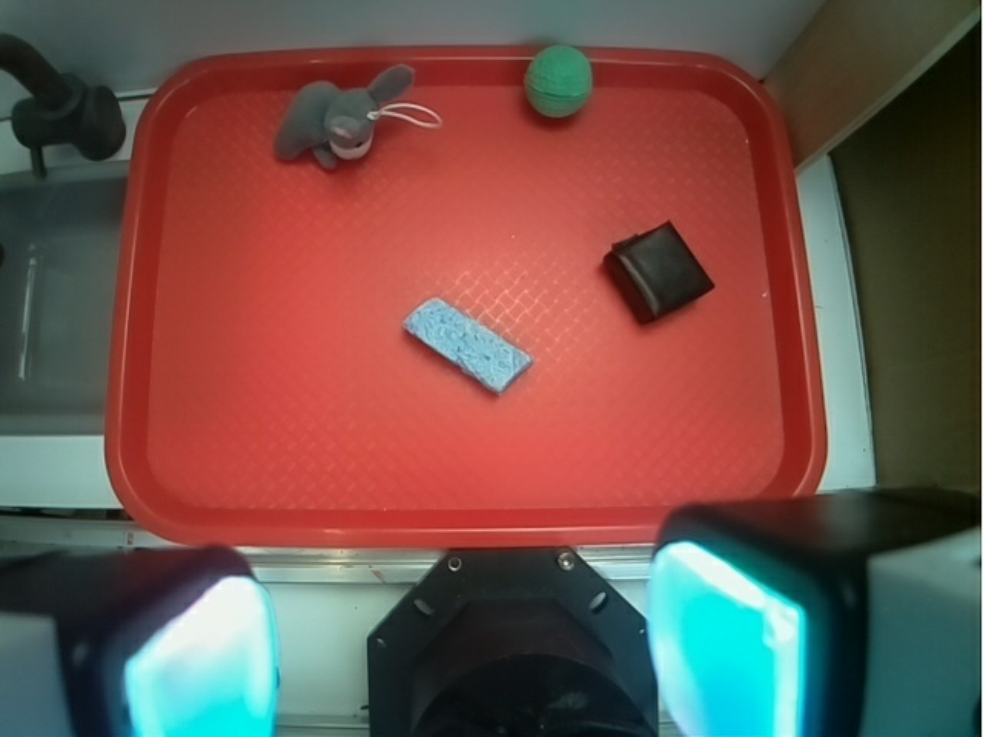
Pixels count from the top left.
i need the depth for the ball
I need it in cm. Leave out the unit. 30.5
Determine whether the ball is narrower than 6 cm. yes
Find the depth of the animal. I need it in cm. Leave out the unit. 28.4
